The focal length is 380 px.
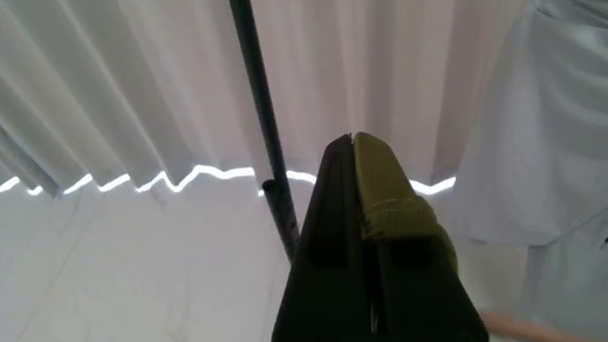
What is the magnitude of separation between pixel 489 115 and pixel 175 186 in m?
1.30

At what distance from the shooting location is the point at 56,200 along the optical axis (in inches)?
63.22

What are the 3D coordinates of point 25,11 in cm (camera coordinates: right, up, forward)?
(-76.9, 44.3, 105.7)

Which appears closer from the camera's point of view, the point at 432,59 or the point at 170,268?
the point at 432,59

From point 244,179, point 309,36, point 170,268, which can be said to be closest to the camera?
point 309,36

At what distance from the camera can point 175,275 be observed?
4.306ft

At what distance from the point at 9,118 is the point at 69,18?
54.2 centimetres

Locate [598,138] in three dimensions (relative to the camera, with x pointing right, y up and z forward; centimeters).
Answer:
(36.5, 4.0, 44.6)

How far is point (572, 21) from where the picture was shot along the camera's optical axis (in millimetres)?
413

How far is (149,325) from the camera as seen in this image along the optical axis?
1214mm

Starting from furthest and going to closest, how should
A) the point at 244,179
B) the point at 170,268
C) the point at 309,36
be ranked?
the point at 244,179 → the point at 170,268 → the point at 309,36

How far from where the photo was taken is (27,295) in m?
1.34

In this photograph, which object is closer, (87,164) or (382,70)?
(382,70)

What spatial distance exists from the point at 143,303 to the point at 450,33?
1260 millimetres

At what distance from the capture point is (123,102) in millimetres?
1287

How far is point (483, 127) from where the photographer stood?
585 mm

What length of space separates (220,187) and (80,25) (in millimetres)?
732

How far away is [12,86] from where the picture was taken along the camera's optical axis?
1.26m

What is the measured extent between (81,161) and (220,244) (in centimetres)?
68.4

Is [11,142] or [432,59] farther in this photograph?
[11,142]

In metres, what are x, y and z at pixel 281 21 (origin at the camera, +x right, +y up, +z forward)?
(-0.061, 0.414, 1.039)

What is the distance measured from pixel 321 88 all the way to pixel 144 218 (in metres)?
0.85

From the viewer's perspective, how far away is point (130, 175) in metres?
1.55
